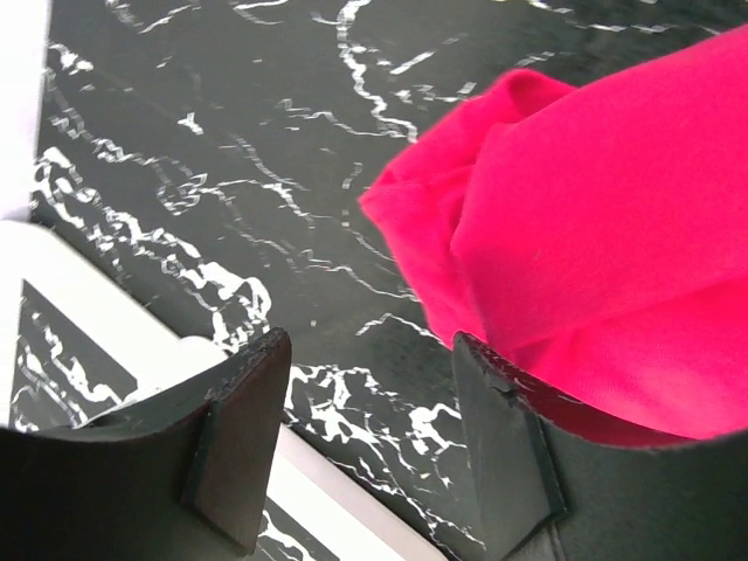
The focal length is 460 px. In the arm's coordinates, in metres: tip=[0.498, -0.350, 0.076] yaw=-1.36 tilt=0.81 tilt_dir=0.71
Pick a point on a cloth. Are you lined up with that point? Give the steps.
Cloth: pixel (562, 222)
Going straight down, the gripper lands at: (430, 308)
Error right in the image ≈ 0.056 m
Error up in the image ≈ 0.041 m
Image right, in the arm's axes = (cos(yaw), sin(yaw)) = (cos(-1.36), sin(-1.36)) = (0.209, -0.978)
Image up, in the arm's axes = (-sin(yaw), cos(yaw)) = (0.978, 0.209)
Move = error right * image right + error up * image up = 0.056 * (0.209, -0.978) + 0.041 * (0.978, 0.209) = (0.052, -0.046) m
New position = tip + move = (0.498, -0.350) + (0.052, -0.046) = (0.550, -0.396) m
Distance to move = sqrt(0.052^2 + (-0.046)^2) = 0.069 m
Lined up (within 0.02 m)? 0.069 >= 0.02, so no
